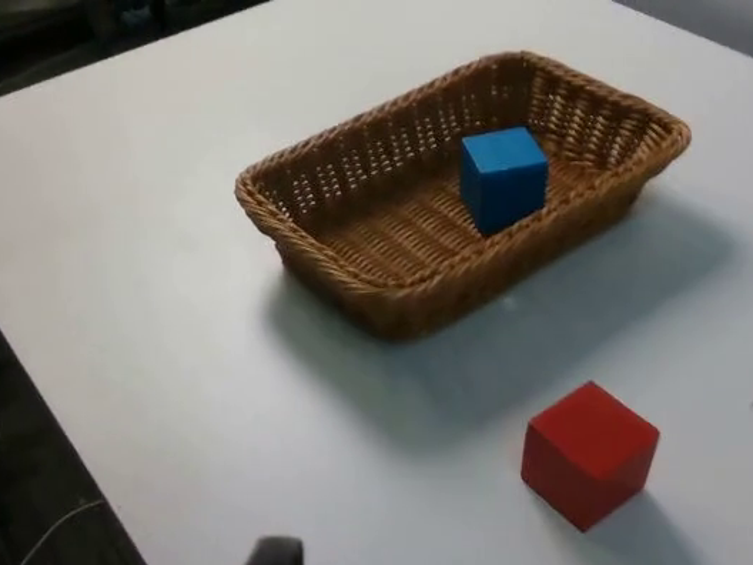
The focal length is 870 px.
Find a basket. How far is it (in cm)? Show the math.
Position in the image: (364, 217)
Opposite edges: (292, 273), (639, 99)
Apparent span = sqrt((639 - 292)^2 + (273 - 99)^2) = 388 px
True span: about 29.0 cm
Distance = focal length * true span / apparent span = 870 * 29.0 / 388 = 65.0 cm
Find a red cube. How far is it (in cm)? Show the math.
Position in the image: (589, 445)
Opposite edges: (542, 413), (634, 494)
Apparent span = sqrt((634 - 542)^2 + (494 - 413)^2) = 123 px
True span: about 6.8 cm
Distance = focal length * true span / apparent span = 870 * 6.8 / 123 = 48.1 cm
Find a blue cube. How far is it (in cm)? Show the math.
Position in the image: (504, 164)
Opposite edges: (461, 189), (548, 172)
Apparent span = sqrt((548 - 461)^2 + (189 - 172)^2) = 89 px
True span: about 6.6 cm
Distance = focal length * true span / apparent span = 870 * 6.6 / 89 = 64.5 cm
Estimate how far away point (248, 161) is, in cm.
75.9
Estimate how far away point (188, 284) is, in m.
0.646
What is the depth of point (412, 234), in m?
0.653
